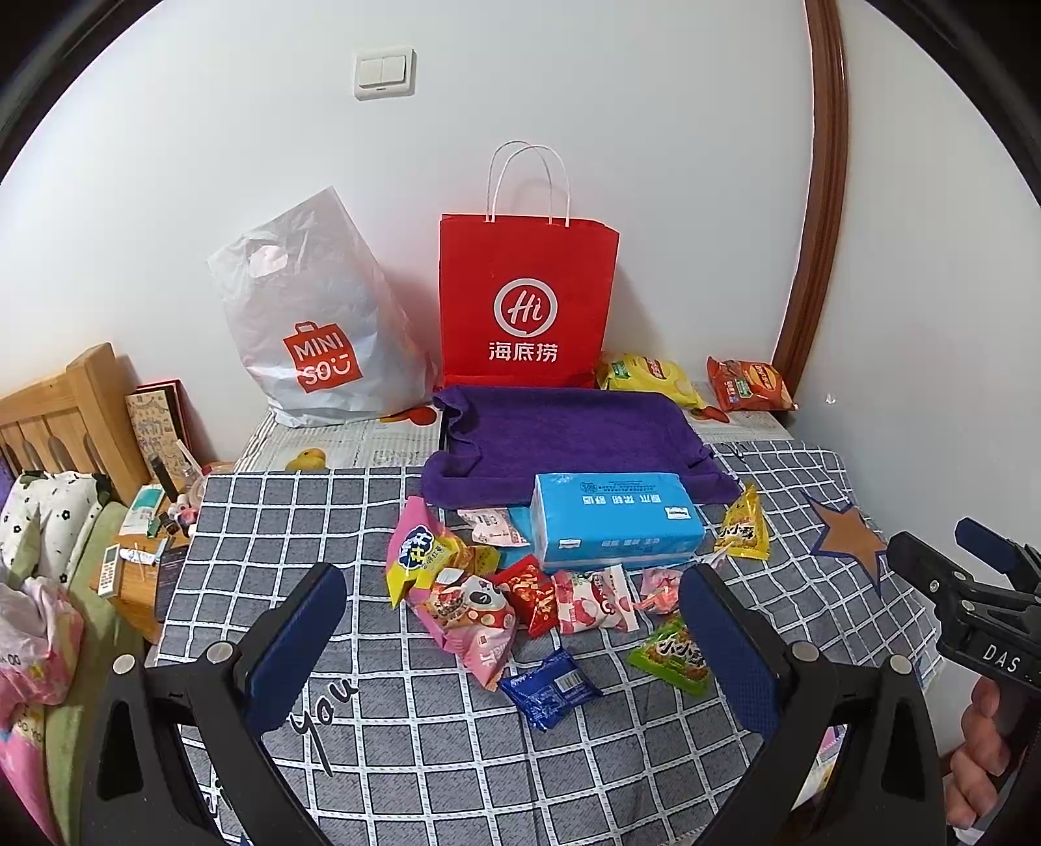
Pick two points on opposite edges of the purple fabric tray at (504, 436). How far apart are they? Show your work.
True span ~ 33.4 cm
Edge pixels: (444, 447), (703, 443)
Apparent span = sqrt((703 - 444)**2 + (447 - 443)**2) = 259 px
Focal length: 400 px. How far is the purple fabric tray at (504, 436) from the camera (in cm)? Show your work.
Distance = focal length * true span / apparent span = 400 * 33.4 / 259 = 51.6 cm
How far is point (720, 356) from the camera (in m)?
0.713
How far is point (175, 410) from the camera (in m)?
0.597
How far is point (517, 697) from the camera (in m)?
0.249
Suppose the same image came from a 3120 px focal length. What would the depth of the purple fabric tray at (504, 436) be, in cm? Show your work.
Distance = focal length * true span / apparent span = 3120 * 33.4 / 259 = 402.3 cm
